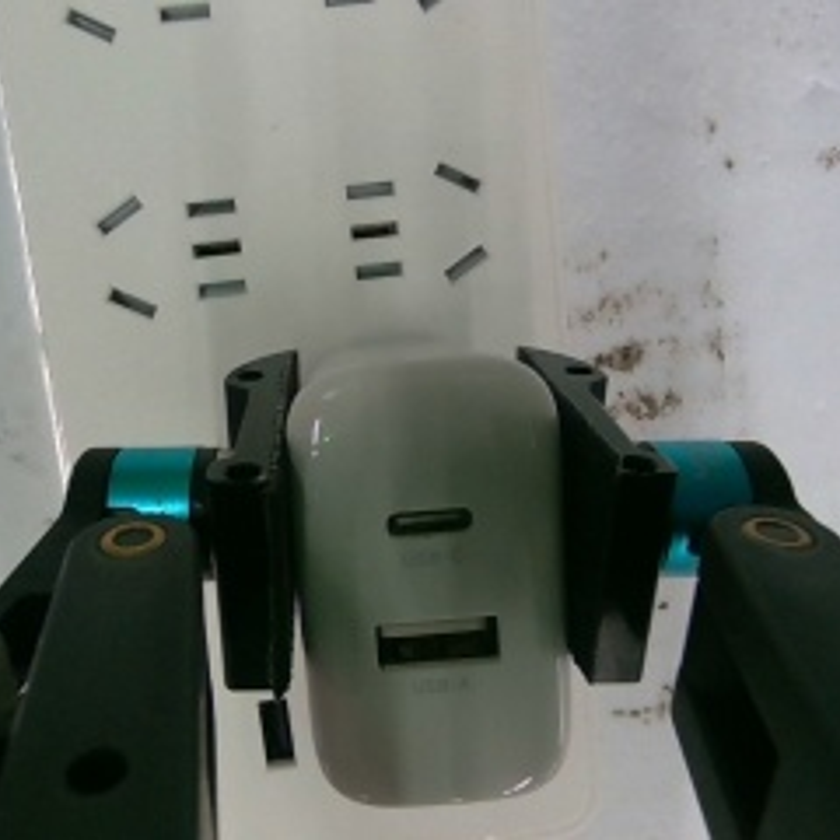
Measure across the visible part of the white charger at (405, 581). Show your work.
True size ≈ 2.9 cm
Edges: (299, 589), (560, 571)
Apparent size = √((560 − 299)² + (589 − 571)²) = 262 px
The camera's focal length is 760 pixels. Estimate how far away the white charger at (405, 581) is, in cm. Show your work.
Depth = focal length × true size ÷ apparent size = 760 × 2.9 ÷ 262 = 8.4 cm
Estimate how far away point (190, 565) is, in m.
0.070
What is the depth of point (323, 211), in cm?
12.0
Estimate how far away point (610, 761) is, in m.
0.168
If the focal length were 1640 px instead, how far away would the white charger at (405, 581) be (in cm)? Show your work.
Depth = focal length × true size ÷ apparent size = 1640 × 2.9 ÷ 262 = 18.2 cm
